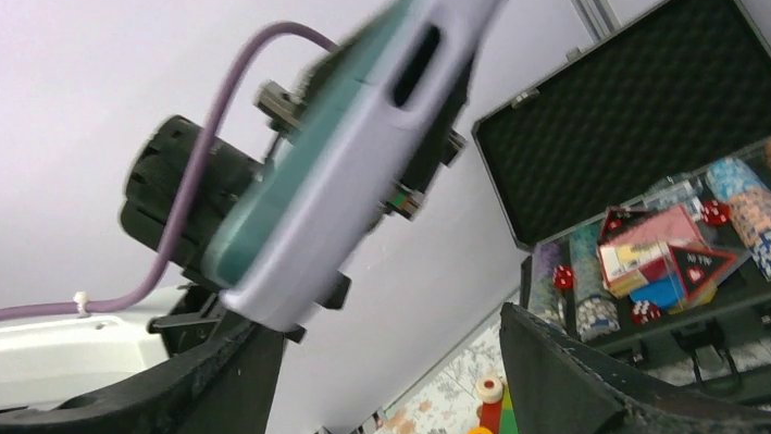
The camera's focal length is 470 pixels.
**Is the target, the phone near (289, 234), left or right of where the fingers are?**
Left.

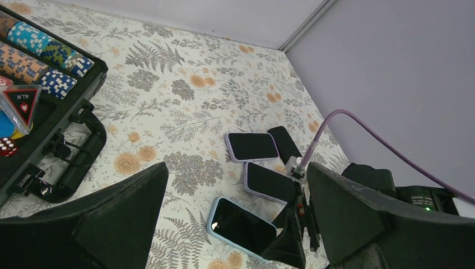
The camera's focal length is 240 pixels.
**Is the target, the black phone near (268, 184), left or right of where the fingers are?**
Right.

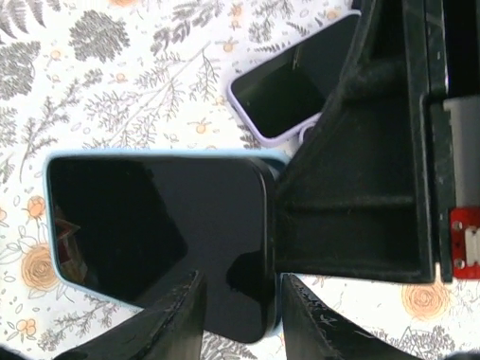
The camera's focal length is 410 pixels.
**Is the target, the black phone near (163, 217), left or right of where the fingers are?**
Left.

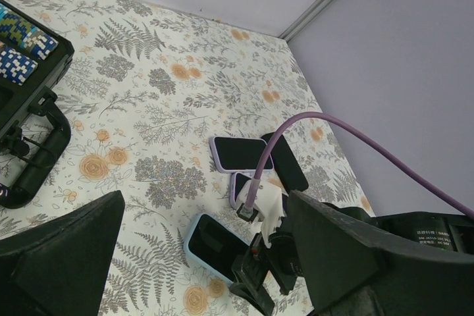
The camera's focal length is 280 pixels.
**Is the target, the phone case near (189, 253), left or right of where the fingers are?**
Left.

